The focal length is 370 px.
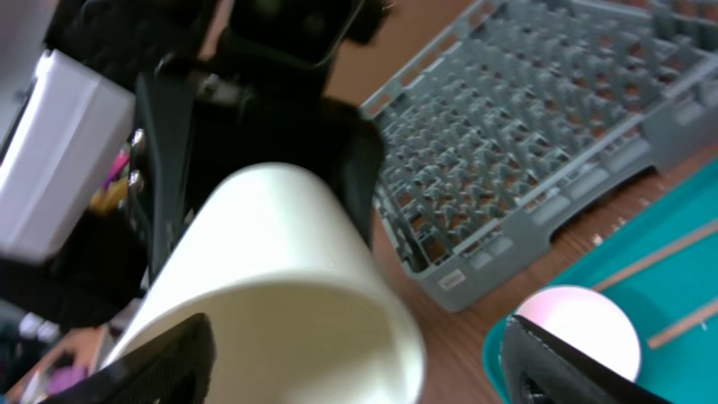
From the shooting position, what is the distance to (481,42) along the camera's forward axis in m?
0.767

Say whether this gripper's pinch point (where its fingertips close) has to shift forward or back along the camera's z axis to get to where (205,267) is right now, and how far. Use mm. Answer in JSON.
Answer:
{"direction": "back", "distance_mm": 22}

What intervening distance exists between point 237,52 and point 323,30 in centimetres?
4.1

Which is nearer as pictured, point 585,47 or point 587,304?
point 587,304

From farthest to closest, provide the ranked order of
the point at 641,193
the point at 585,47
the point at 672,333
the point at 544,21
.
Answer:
the point at 544,21 → the point at 585,47 → the point at 641,193 → the point at 672,333

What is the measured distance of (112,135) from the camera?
0.232m

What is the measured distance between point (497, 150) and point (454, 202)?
113mm

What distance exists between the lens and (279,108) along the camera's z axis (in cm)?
16.6

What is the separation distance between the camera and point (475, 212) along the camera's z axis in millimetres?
576

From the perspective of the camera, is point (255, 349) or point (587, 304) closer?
point (255, 349)

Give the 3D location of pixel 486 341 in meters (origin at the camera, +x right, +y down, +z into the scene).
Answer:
(0.164, 0.177, 0.454)

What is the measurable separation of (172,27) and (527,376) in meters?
0.226

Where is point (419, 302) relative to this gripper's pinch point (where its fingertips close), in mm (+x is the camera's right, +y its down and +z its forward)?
(100, 126, 477)

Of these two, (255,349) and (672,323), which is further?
(672,323)

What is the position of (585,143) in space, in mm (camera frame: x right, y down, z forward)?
(323, -80, 508)

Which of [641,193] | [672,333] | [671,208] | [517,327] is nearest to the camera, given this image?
[517,327]

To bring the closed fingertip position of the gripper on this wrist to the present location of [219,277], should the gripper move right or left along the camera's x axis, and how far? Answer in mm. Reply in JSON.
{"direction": "left", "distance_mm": 26}

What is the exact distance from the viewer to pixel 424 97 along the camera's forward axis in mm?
830

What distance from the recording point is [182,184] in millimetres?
124

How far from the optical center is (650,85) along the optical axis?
0.480 m

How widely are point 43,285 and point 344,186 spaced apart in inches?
11.34

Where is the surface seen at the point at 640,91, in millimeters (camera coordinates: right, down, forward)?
(388, -148, 491)

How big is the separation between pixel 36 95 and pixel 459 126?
2.074 ft

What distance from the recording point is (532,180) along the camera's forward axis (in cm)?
54.3

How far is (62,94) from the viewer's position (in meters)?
0.213

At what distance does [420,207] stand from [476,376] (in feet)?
0.964

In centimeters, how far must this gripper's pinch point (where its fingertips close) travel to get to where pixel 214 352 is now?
3.9
